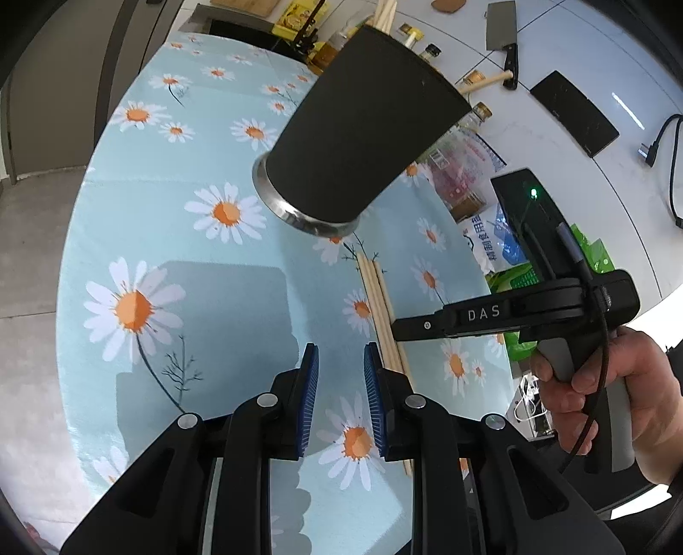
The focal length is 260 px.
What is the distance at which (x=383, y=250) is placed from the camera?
273 millimetres

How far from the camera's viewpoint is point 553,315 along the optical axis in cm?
9.8

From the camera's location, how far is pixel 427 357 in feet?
0.77

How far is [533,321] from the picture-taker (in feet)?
0.35

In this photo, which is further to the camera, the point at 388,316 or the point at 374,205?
the point at 374,205

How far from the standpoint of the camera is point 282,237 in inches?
7.86

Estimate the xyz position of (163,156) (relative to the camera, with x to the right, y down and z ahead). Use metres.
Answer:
(-0.148, -0.107, 0.160)

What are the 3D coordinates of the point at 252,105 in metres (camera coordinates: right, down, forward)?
(-0.119, -0.237, 0.272)

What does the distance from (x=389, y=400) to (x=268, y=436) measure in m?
0.04

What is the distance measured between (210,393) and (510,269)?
1.432 ft

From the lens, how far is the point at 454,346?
0.893 ft

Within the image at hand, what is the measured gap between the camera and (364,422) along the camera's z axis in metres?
0.16

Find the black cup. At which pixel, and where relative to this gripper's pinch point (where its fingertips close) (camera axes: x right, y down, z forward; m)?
(363, 127), offset (0.013, -0.138, 0.020)

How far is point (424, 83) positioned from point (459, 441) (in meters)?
0.18

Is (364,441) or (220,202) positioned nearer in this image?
(364,441)

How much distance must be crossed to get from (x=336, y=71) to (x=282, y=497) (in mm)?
264

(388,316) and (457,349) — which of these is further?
(457,349)

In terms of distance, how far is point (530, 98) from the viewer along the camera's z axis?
303mm
